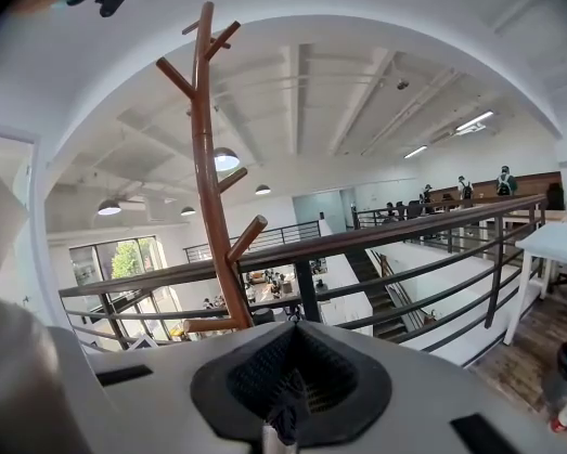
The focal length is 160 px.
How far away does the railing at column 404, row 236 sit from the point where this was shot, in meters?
0.56m
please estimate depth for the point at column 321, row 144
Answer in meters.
5.72m
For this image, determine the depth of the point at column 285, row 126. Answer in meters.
4.38m
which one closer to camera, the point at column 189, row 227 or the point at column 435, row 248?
the point at column 435, row 248
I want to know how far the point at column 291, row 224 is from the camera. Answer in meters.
6.65m
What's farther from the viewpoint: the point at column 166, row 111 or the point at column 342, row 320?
the point at column 342, row 320
